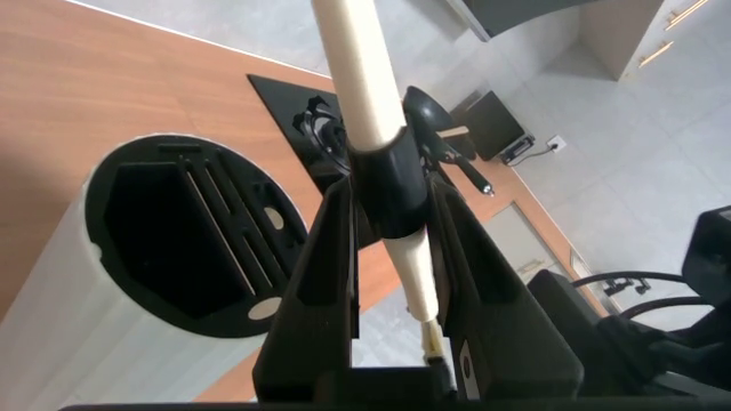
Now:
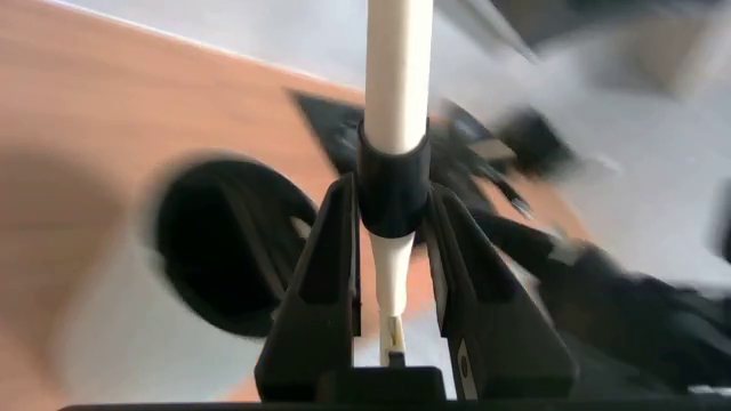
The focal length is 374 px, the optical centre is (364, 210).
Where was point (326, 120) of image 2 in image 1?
[283, 104]
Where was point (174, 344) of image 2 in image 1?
[127, 345]
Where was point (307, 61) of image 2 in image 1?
[261, 42]
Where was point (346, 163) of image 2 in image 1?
[307, 148]
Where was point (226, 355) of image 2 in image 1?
[190, 353]
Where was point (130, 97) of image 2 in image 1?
[61, 78]
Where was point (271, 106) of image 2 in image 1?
[224, 89]
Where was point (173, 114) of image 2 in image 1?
[113, 97]
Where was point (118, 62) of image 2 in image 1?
[42, 38]
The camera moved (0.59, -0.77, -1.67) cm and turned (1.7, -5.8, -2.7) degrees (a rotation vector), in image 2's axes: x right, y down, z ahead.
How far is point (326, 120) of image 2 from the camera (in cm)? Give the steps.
Same point in image 1: (283, 104)
Lens distortion: small
With the camera's turn undone = (283, 104) rotated by (-1.7, 5.8, 2.7) degrees = (327, 115)
Disparity in y = 115 - 120 = -5 px, too small to triangulate
Depth ~ 81.2 cm
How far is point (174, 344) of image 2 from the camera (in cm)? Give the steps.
Same point in image 1: (127, 345)
Lens distortion: small
With the camera's turn undone = (127, 345) rotated by (-1.7, 5.8, 2.7) degrees = (169, 340)
Disparity in x = 169 - 174 = -5 px, too small to triangulate
Depth ~ 19.9 cm
